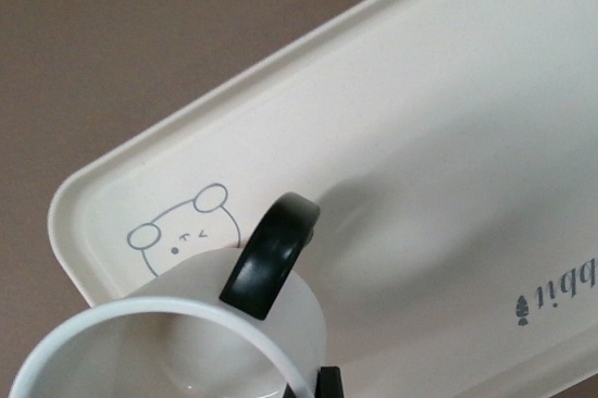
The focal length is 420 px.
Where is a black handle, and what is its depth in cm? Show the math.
Position in the image: (282, 233)
Opposite edges: (240, 309), (303, 197)
Size in the image = √((303 − 240)² + (309 − 197)²) = 129 px
True size ≈ 4.4 cm
Distance = focal length × true size ÷ size in the image = 420 × 4.4 ÷ 129 = 14.3 cm
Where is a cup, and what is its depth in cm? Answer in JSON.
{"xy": [187, 351], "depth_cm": 19.5}
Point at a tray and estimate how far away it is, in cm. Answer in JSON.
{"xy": [483, 126], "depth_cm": 20.9}
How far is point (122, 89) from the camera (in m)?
0.21
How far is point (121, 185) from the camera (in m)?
0.21
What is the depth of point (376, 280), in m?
0.22
